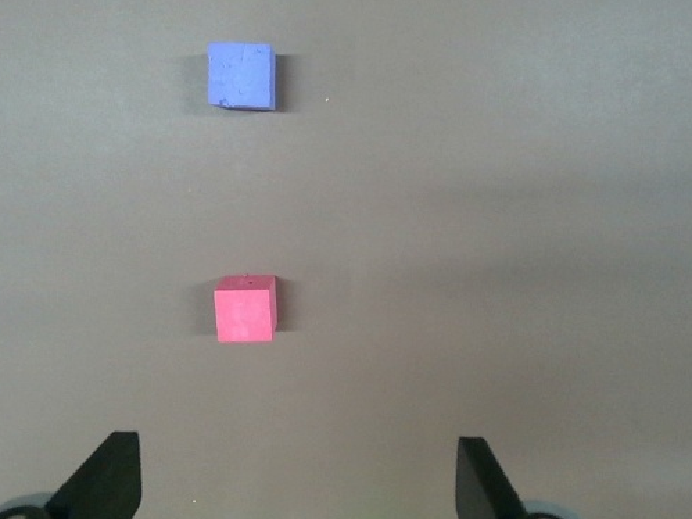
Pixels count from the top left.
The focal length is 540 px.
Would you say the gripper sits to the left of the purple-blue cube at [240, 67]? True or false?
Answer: false
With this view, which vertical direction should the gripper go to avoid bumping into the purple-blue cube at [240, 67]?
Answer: down
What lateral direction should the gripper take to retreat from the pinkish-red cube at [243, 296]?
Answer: right
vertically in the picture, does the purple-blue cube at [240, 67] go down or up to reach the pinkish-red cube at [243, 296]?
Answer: down
